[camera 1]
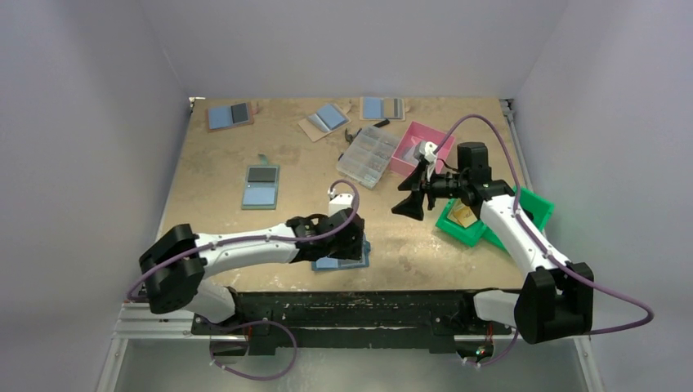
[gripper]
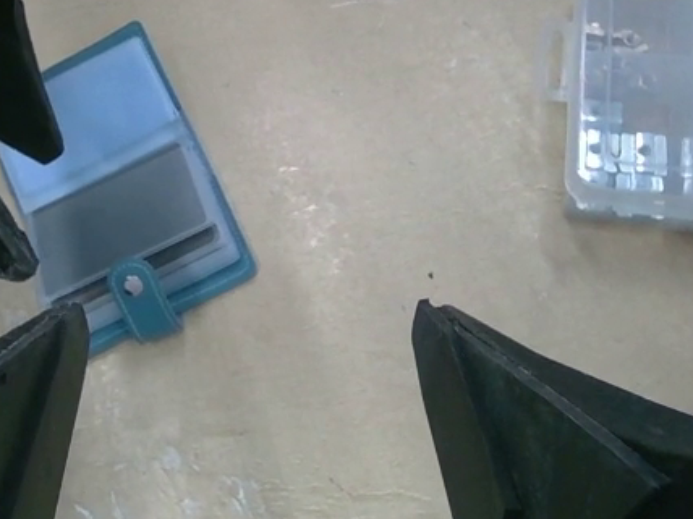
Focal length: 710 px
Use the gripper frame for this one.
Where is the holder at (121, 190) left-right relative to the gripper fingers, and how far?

65 mm left

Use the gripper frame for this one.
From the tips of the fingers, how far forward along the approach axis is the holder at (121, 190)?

around 171 mm

